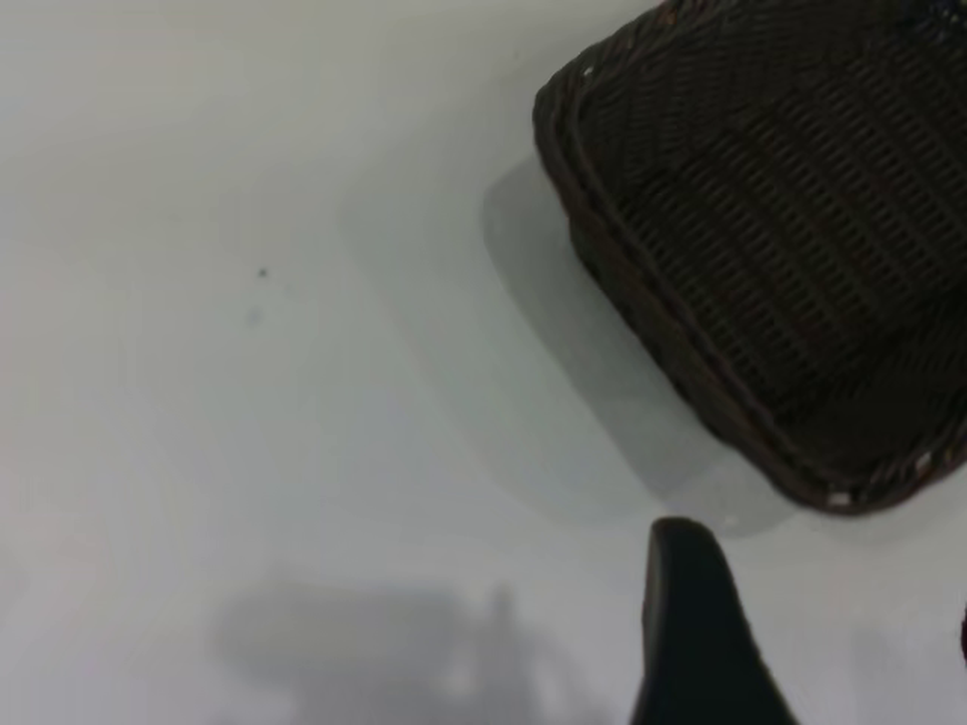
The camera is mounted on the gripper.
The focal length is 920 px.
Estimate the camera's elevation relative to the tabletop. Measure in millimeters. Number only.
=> 398
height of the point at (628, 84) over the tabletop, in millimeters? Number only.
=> 82
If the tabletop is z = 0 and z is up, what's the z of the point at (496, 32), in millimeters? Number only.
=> 0
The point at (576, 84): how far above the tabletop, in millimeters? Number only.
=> 98
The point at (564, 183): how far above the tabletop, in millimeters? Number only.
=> 96
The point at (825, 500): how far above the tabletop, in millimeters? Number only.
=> 100
